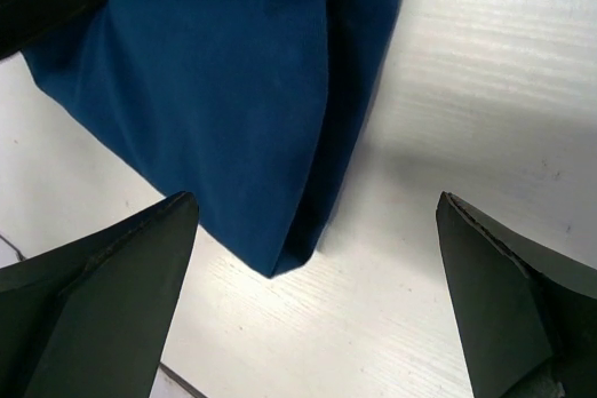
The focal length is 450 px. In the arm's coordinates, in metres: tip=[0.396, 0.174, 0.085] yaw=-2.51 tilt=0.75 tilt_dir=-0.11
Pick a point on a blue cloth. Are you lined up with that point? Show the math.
Blue cloth: pixel (224, 69)
Spot straight below the gripper: (409, 139)
Offset right in the image ≈ -0.089 m
Offset up in the image ≈ 0.024 m
Image right, in the arm's axes = (cos(yaw), sin(yaw)) = (cos(-2.51), sin(-2.51)) = (-0.807, -0.590)
Image up, in the arm's axes = (-sin(yaw), cos(yaw)) = (0.590, -0.807)
Move = offset right * image right + offset up * image up = -0.089 * (-0.807, -0.590) + 0.024 * (0.590, -0.807) = (0.086, 0.033) m
New position = tip + move = (0.396, 0.174) + (0.086, 0.033) = (0.482, 0.207) m
Length of the move = sqrt(0.086^2 + 0.033^2) = 0.092 m
Lined up (within 0.02 m)? 0.092 >= 0.02, so no
